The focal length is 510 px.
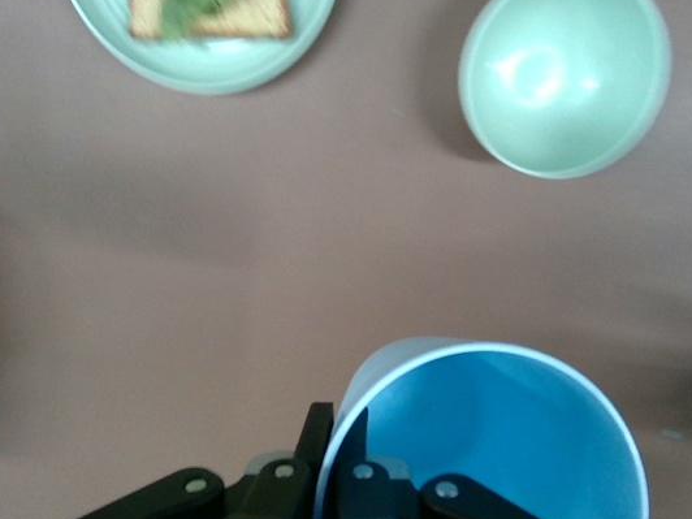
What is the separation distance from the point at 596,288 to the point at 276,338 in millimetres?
290

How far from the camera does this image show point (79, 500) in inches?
21.40

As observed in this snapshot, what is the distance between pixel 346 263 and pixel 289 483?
32.8 centimetres

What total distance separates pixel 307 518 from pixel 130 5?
36.7 centimetres

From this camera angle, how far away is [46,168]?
42.4cm

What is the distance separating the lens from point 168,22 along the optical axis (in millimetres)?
349

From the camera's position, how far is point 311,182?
1.365 ft

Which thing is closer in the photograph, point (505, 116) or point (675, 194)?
point (505, 116)

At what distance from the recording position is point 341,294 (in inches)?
17.65

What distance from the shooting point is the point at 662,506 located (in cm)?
51.0

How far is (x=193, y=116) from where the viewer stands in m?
0.404

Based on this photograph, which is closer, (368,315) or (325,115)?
(325,115)

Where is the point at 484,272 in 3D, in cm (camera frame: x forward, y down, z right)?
(43.4, 1.1, 12.1)

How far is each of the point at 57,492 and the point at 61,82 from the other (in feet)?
1.369

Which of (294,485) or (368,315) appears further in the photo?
(368,315)

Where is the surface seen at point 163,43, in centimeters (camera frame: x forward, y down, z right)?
(37.7, -16.0, -13.5)

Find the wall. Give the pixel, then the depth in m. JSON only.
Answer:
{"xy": [336, 435], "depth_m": 0.125}

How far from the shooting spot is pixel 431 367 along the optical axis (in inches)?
7.87
